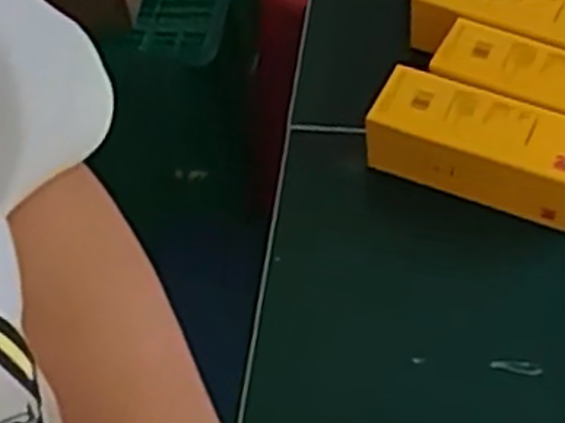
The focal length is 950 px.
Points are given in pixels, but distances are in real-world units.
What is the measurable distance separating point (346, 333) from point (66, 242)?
661 mm

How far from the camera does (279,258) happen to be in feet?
3.18

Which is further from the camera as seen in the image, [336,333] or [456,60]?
[336,333]

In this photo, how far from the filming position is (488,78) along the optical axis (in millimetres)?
735

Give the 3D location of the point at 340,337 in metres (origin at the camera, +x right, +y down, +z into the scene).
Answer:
(0.062, 0.131, 0.989)

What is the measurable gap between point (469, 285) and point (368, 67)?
31.6cm

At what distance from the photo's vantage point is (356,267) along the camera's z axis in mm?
958

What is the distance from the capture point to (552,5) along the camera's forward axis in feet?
2.60

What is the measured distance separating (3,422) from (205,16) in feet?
4.60

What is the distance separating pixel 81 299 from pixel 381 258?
0.62 meters

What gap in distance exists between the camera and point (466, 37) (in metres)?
0.76

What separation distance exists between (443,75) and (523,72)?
63mm

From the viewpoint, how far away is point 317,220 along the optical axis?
37.25 inches

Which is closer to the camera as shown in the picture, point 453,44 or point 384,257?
point 453,44

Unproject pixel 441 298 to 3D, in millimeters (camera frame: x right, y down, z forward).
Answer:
(160, 87, 939)

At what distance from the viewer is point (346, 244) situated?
0.95 meters

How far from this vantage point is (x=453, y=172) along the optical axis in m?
0.71

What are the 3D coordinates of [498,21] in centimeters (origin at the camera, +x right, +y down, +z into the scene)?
(18.4, -16.3, 79.0)

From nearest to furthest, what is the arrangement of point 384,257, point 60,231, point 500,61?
point 60,231, point 500,61, point 384,257

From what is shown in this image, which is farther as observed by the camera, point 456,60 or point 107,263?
point 456,60

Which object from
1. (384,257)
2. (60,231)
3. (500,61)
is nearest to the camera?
(60,231)

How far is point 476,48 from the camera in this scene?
749 millimetres

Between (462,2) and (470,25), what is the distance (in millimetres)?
31
